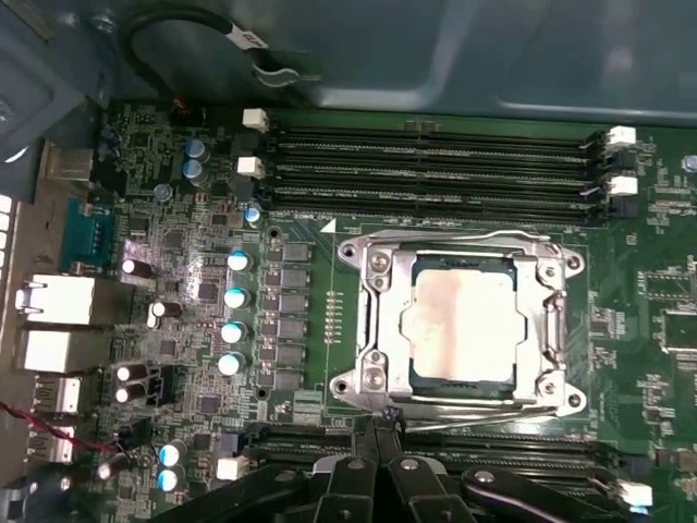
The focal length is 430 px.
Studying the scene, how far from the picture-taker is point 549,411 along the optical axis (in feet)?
0.561

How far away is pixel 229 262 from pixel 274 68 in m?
0.079

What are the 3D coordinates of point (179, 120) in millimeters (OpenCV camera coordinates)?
(-75, -66, 192)

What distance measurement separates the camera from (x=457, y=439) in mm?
171

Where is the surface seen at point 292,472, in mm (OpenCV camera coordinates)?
(-14, 51, 107)

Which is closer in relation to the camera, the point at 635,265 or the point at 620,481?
the point at 620,481

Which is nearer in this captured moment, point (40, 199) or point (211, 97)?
point (40, 199)

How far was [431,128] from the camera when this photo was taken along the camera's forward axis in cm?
18.8

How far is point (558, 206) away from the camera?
18.2 centimetres

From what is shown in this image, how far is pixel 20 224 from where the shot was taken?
0.151 meters

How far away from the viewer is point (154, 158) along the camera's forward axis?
0.621 feet

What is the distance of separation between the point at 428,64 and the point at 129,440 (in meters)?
0.180

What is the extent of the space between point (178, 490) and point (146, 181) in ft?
0.426

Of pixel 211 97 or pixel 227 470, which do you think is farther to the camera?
pixel 211 97

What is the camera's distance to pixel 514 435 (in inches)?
6.73

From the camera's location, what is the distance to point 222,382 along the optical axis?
177 millimetres

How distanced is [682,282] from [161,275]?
220mm
